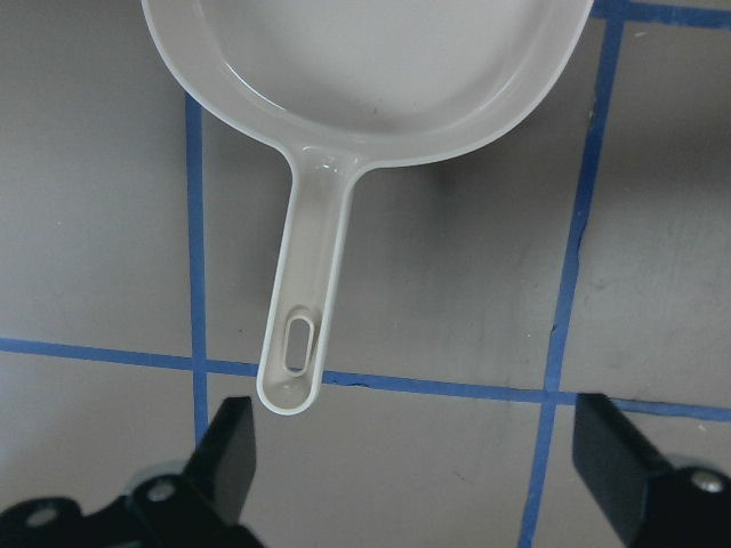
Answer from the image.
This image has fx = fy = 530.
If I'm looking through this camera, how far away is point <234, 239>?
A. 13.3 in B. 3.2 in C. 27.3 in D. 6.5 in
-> A
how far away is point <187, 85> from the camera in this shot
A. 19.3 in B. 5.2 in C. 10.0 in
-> C
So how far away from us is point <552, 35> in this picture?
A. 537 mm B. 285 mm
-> B
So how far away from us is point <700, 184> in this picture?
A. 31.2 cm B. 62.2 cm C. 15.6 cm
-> A
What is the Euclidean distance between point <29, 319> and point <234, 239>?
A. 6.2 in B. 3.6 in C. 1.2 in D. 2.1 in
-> A
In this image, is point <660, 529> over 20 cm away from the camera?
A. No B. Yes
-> A
